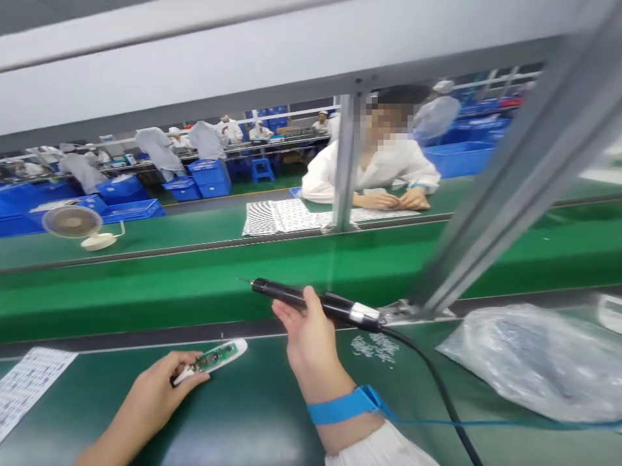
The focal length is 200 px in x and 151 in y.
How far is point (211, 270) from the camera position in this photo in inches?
20.13

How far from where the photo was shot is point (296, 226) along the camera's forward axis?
2.382ft

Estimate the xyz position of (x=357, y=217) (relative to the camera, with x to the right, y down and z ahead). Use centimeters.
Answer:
(15.0, -7.2, 76.2)

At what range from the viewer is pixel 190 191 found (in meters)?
2.976

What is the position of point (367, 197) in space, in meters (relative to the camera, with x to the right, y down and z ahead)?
(0.190, -0.166, 0.789)

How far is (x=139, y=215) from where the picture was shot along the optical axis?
1754mm

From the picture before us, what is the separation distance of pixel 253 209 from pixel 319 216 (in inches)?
11.18

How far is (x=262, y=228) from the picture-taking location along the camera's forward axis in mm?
701

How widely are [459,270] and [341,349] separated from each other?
23.9 cm

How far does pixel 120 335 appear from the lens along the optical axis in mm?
342

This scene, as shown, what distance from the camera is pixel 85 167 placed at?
2685 mm

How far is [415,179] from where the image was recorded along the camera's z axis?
3.022 ft

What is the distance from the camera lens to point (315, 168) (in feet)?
2.989

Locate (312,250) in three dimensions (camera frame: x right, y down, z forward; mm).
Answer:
(1, 69, 614)
